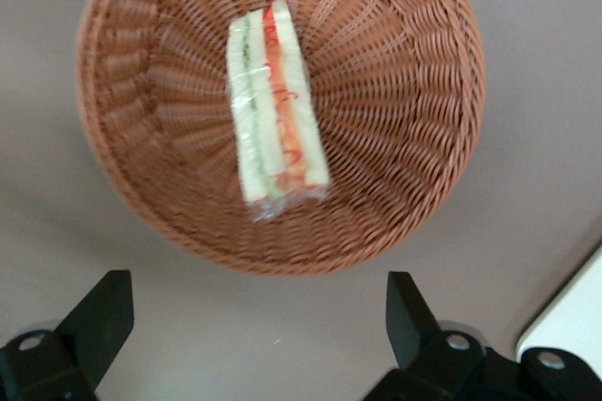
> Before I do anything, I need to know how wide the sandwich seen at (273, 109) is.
Roughly 2 in.
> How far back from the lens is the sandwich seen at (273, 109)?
Roughly 11 in.
